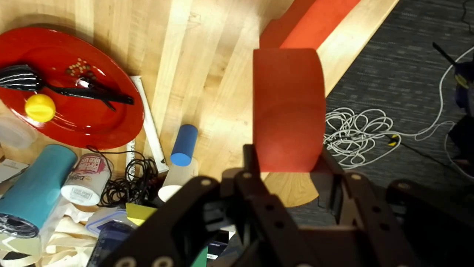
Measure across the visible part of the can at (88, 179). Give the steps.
Actual span ≈ 7.4 cm
Opposite edges: (73, 171), (103, 188)
Span in the image = √((103 − 73)² + (188 − 171)²) = 34 px
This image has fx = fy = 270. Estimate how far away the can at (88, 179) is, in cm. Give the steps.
Distance = focal length × actual span / span in the image = 270 × 7.4 / 34 = 58.8 cm
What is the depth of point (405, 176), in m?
2.329
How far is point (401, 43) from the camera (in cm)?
148.3
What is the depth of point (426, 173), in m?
2.293
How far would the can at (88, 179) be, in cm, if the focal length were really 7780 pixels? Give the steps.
Distance = focal length × actual span / span in the image = 7780 × 7.4 / 34 = 1693.3 cm
